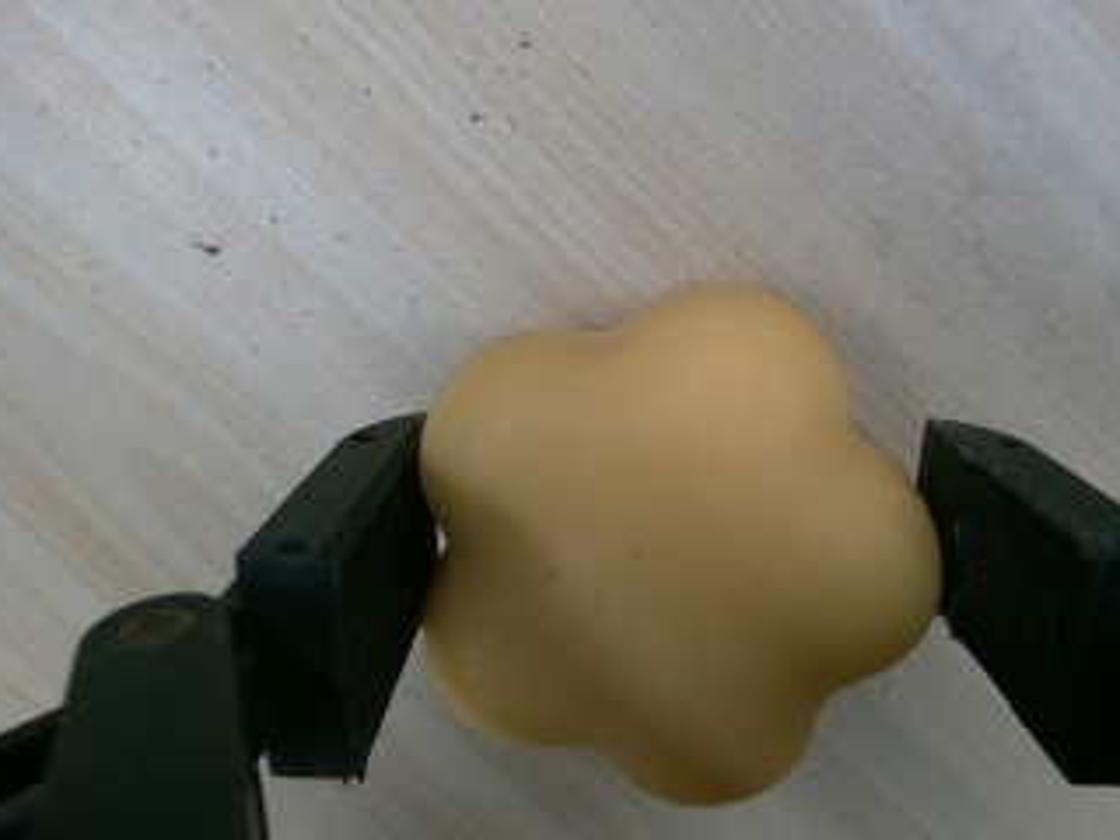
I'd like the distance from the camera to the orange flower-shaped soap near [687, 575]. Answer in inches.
2.8 in.

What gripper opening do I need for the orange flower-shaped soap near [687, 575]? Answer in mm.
52 mm.

